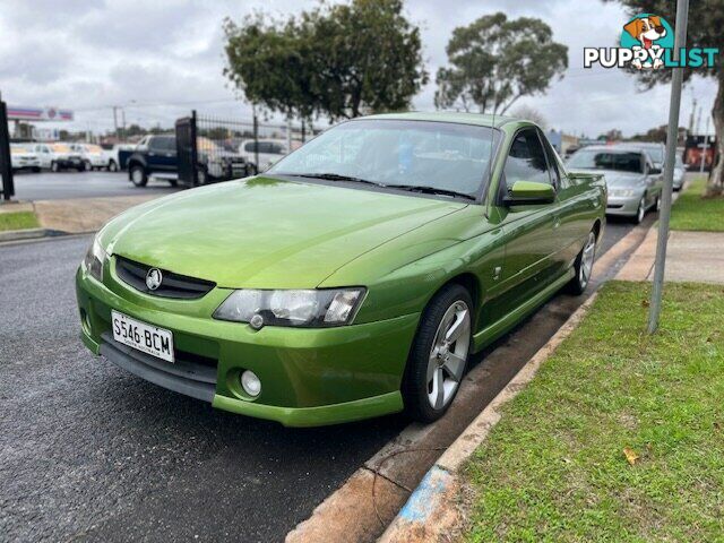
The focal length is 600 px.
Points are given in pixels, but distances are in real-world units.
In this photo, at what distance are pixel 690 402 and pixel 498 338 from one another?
1.24 meters

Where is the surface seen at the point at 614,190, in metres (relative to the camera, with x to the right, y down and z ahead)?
(4.80, -1.53, 11.33)

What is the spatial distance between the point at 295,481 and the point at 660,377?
2.18m

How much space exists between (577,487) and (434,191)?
69.3 inches

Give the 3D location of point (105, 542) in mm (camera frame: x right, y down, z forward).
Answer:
(-913, 965, 2127)

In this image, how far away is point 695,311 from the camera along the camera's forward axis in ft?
15.4

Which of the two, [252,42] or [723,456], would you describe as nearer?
[723,456]

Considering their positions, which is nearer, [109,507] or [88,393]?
[109,507]

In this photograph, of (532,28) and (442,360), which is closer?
(442,360)

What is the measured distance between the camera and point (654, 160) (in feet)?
53.2

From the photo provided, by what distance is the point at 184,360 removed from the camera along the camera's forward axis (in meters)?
2.54

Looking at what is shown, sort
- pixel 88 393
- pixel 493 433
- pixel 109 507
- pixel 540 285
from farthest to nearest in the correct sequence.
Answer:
1. pixel 540 285
2. pixel 88 393
3. pixel 493 433
4. pixel 109 507

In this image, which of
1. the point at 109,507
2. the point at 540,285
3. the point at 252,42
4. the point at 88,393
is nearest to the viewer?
the point at 109,507

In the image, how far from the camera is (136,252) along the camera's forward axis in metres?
2.77

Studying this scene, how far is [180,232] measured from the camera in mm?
2855

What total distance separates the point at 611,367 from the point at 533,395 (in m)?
0.73

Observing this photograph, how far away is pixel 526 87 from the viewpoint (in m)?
45.3

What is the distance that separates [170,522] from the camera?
224cm

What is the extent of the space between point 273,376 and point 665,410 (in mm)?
1991

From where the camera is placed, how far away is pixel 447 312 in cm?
288

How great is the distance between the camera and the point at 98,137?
79.6 m

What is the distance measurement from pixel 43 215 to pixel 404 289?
389 inches

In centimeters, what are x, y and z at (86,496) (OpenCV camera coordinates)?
(-109, 89, 237)
